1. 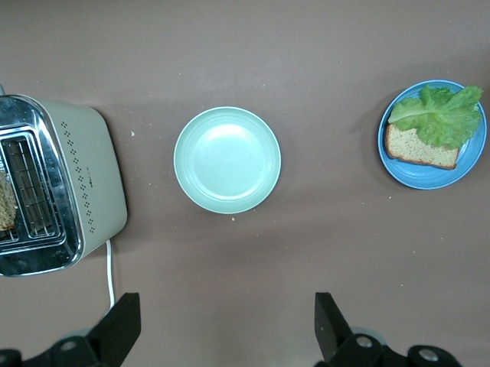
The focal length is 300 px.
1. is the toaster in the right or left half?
Left.
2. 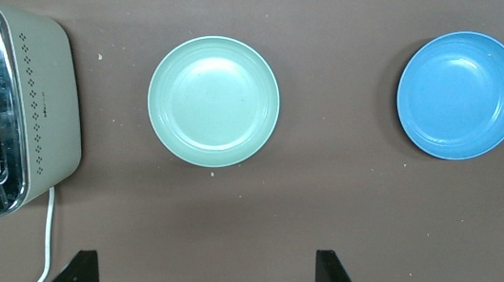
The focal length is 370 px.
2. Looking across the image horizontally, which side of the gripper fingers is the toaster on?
Left.
